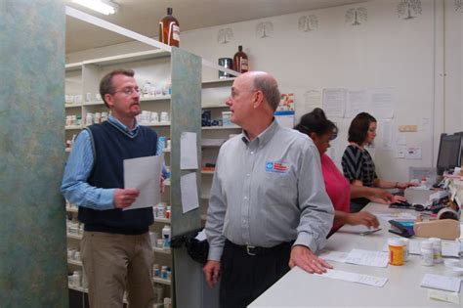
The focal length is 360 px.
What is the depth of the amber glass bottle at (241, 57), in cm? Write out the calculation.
Endpoints: (239, 45), (241, 73)
Physical span ≈ 34.0 cm
Span in the image = √((241 - 239)² + (73 - 45)²) = 28 px
Distance from the camera = focal length · physical span / span in the image = 360 · 34.0 / 28 = 437.1 cm
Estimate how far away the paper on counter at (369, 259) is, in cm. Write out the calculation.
Endpoints: (347, 255), (388, 260)
Physical span ≈ 17.7 cm
Span in the image = √((388 - 347)² + (260 - 255)²) = 41 px
Distance from the camera = focal length · physical span / span in the image = 360 · 17.7 / 41 = 155.4 cm
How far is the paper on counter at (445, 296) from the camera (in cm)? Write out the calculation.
Endpoints: (428, 294), (459, 298)
Physical span ≈ 10.3 cm
Span in the image = √((459 - 428)² + (298 - 294)²) = 31 px
Distance from the camera = focal length · physical span / span in the image = 360 · 10.3 / 31 = 119.6 cm
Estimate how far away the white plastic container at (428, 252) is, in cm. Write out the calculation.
Endpoints: (427, 240), (427, 266)
Physical span ≈ 10.7 cm
Span in the image = 266 - 240 = 26 px
Distance from the camera = focal length · physical span / span in the image = 360 · 10.7 / 26 = 148.2 cm
